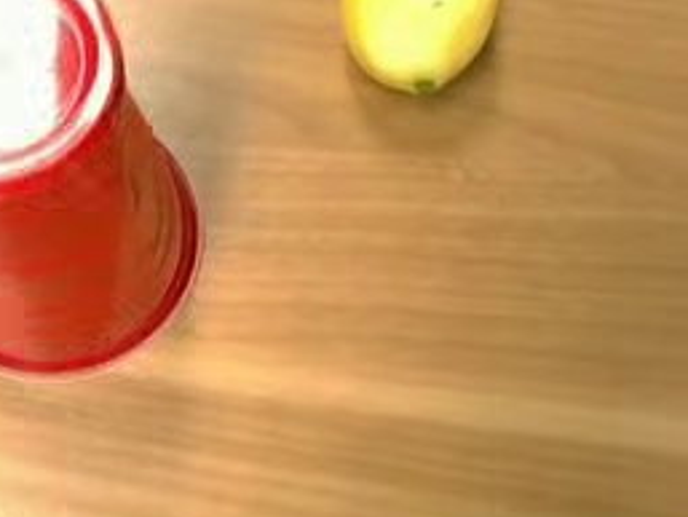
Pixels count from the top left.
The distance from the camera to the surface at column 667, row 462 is 33.7 cm.
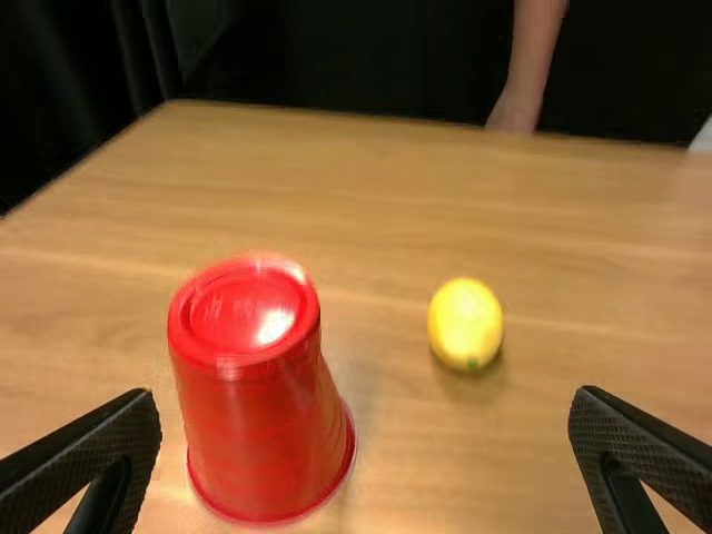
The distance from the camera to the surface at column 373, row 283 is 35.5 cm.
